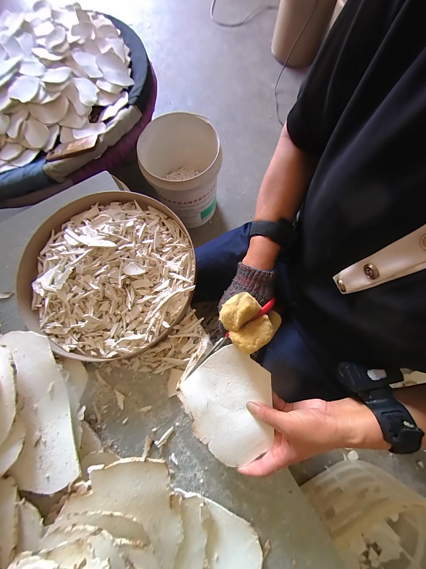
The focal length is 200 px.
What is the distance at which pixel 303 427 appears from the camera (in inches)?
9.72

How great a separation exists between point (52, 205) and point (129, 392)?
1.349ft

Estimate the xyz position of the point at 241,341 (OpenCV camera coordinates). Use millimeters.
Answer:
(37, 75, 267)

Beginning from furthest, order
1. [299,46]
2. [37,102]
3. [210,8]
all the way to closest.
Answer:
[210,8], [299,46], [37,102]

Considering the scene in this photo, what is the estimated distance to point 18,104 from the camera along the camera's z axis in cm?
61.7

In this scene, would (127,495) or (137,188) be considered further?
(137,188)

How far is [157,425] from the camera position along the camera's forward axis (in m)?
0.334

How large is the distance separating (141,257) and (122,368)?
0.199 meters

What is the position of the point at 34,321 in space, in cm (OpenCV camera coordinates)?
(-30.6, 6.4, 34.5)

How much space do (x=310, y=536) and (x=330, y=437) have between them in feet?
0.656

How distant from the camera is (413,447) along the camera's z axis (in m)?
0.220

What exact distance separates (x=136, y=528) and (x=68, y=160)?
82.4cm

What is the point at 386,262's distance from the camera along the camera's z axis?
7.29 inches

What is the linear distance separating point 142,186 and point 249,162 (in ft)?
1.885

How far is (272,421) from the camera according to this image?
0.864ft

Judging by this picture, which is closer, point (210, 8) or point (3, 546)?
point (3, 546)

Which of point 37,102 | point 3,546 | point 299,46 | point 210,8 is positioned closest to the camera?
point 3,546

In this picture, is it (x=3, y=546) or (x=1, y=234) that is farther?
(x=1, y=234)

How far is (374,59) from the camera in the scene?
154 millimetres

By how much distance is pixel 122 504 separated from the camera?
0.256 metres

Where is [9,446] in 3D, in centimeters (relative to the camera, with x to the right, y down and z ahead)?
(-26.5, 21.1, 26.1)

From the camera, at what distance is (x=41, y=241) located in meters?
0.381

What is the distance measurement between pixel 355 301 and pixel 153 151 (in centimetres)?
85.5
